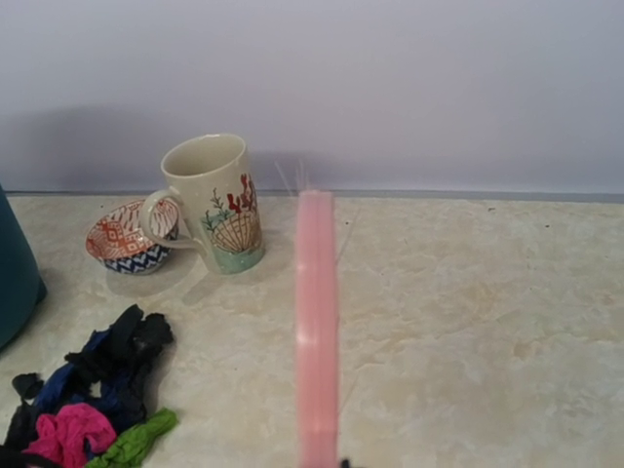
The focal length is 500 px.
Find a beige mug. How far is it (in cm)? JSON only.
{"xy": [226, 199], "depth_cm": 50.1}
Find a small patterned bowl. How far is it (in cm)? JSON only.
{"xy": [118, 243], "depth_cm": 60.9}
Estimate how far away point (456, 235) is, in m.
0.560
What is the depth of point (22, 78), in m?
0.699
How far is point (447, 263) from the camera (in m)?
0.526
